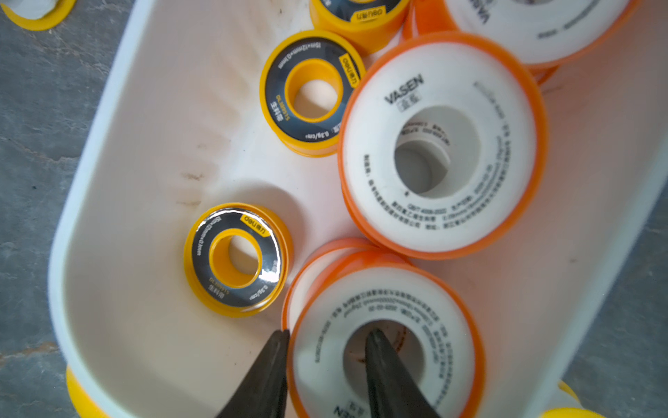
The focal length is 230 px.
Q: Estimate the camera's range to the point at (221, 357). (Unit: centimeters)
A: around 11.3 centimeters
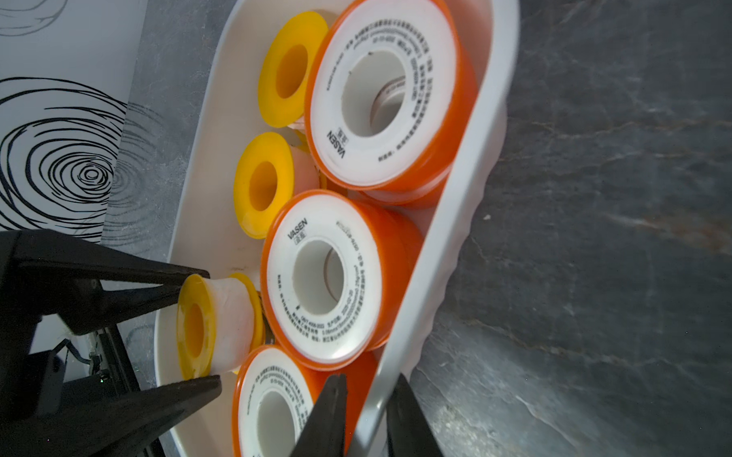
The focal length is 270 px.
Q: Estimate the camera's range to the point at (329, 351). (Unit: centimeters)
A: around 11.3 centimeters
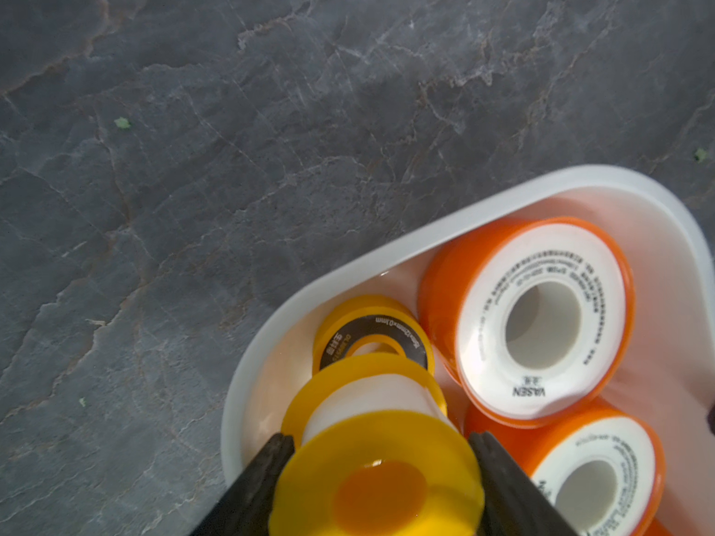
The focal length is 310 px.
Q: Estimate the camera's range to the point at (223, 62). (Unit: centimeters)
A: around 13.5 centimeters
